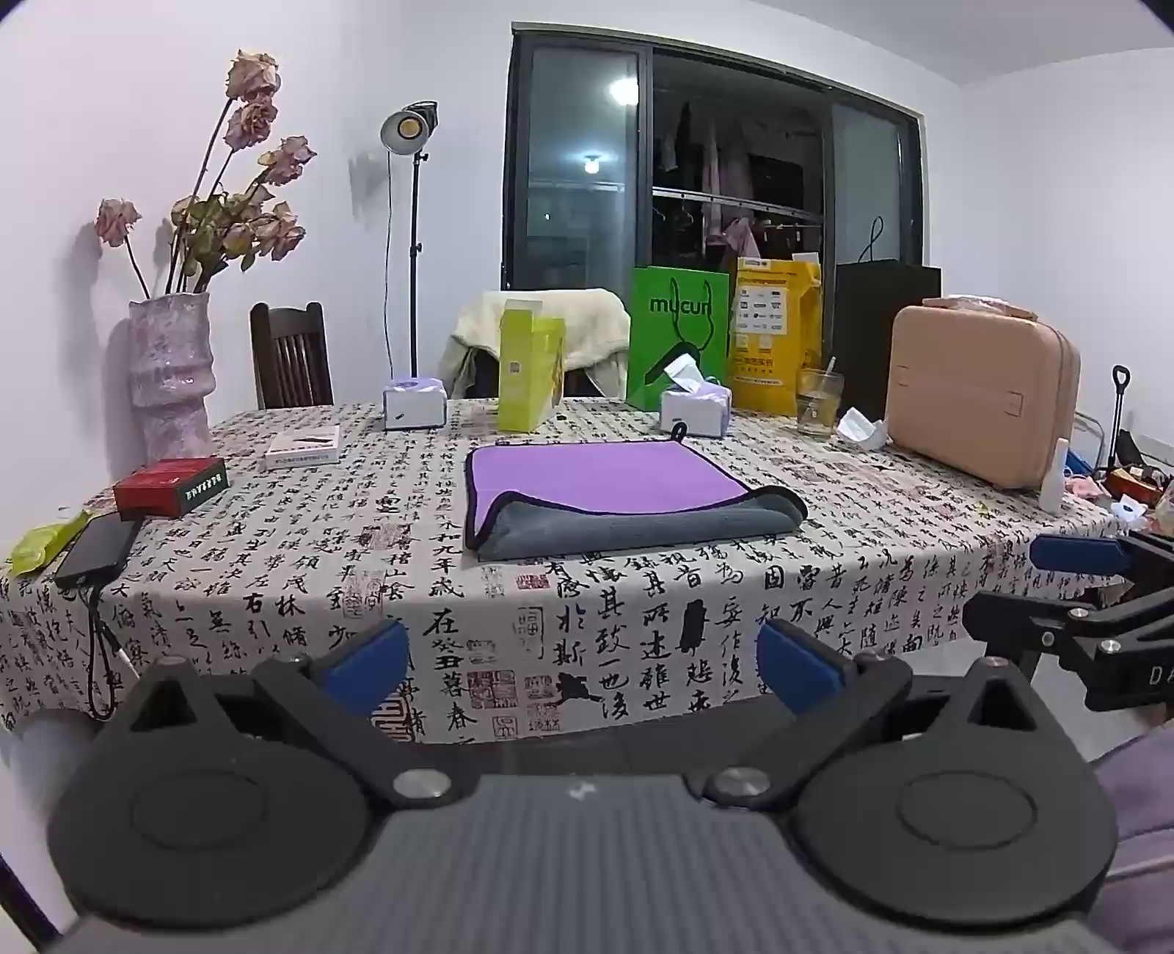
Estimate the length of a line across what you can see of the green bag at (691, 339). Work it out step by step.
Physical span ≈ 18.6 cm
Opposite edges: (630, 338), (728, 340)
Span in pixels = sqrt((728 - 630)^2 + (340 - 338)^2) = 98 px
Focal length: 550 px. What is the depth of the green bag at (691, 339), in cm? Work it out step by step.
Distance = focal length * physical span / span in pixels = 550 * 18.6 / 98 = 104.4 cm
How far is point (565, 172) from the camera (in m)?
2.237
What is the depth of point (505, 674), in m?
0.372
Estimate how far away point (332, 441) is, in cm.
66.1
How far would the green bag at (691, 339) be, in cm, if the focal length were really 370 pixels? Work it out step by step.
Distance = focal length * physical span / span in pixels = 370 * 18.6 / 98 = 70.2 cm
